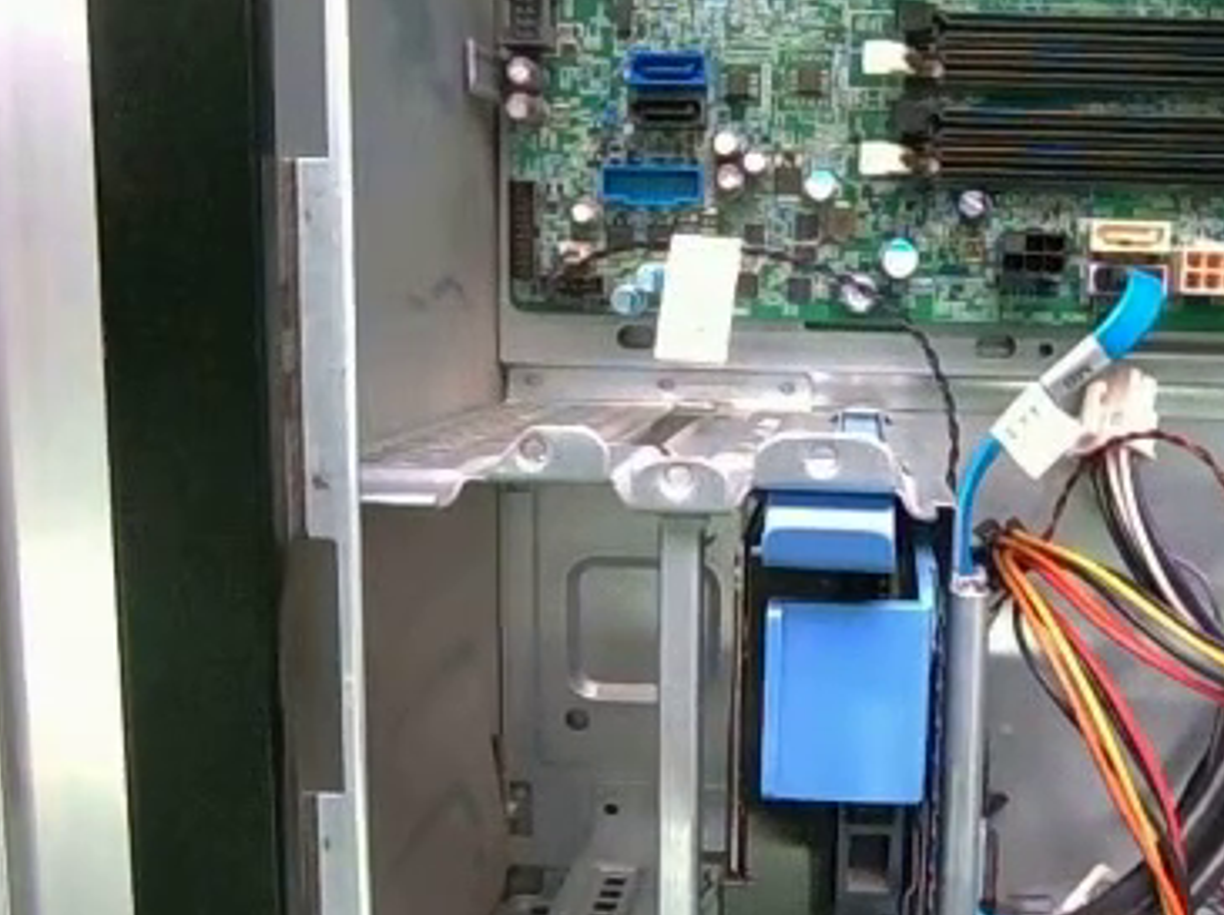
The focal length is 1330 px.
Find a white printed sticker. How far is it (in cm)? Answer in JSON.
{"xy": [702, 263], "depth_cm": 24.4}
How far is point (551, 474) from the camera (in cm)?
16.5
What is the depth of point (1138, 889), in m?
0.258
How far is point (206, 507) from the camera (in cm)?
15.2
